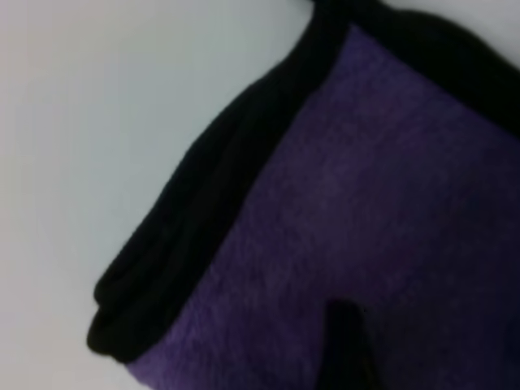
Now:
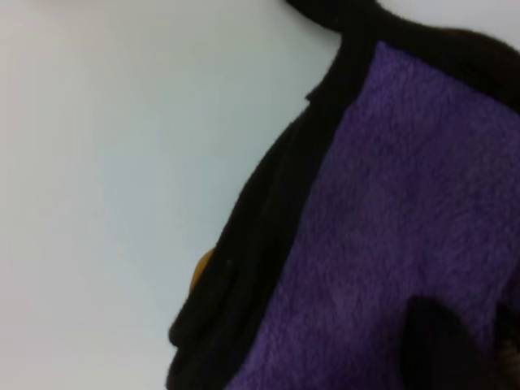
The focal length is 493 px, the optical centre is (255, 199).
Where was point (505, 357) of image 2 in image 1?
on the gripper
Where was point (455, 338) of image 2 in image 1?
on the gripper
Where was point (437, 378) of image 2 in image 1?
on the gripper
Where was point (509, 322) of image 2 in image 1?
on the gripper
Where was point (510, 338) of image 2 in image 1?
on the gripper
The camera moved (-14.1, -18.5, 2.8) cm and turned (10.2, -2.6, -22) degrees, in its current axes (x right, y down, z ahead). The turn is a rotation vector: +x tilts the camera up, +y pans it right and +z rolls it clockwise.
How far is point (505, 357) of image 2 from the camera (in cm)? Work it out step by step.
Same point in image 1: it moves with the camera, so can't triangulate
Depth ≈ 10.8 cm
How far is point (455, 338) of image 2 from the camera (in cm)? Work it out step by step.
Same point in image 1: it moves with the camera, so can't triangulate
Depth ≈ 10.3 cm
